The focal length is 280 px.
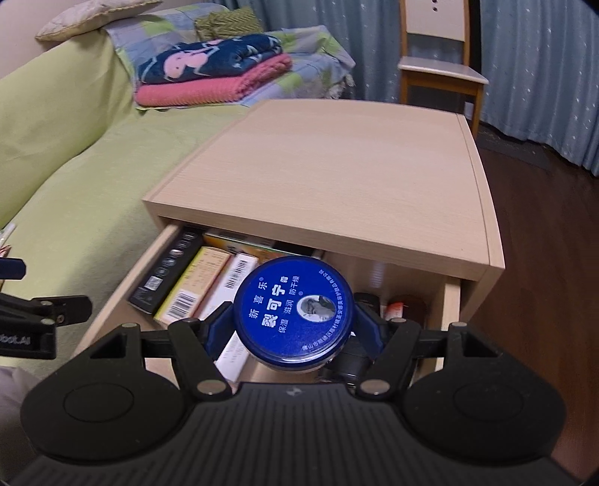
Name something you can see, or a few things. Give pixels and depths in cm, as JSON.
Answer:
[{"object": "drawer", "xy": [112, 310], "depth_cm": 25.2}]

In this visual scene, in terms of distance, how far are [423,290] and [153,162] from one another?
56.3 centimetres

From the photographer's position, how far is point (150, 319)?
11.56 inches

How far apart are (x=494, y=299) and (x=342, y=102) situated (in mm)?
639

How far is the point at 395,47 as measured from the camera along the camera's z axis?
1313 mm

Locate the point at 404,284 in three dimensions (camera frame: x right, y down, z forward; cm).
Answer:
(11.1, 5.1, 26.9)

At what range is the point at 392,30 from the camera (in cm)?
124.7

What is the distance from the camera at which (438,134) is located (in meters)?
0.35

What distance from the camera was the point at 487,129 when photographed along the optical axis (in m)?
1.28

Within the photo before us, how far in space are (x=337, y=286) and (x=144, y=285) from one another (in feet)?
0.80

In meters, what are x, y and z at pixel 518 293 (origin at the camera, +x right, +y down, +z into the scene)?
(0.637, 0.170, 0.604)

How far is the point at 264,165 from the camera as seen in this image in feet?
1.09

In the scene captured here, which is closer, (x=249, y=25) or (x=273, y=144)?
(x=273, y=144)

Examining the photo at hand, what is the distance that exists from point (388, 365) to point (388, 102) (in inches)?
72.14

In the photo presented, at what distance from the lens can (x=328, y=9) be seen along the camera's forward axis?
4.233 feet

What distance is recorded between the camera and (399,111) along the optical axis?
421 mm

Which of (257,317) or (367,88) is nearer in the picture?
(257,317)

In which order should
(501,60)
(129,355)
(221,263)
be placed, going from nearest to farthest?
1. (129,355)
2. (221,263)
3. (501,60)
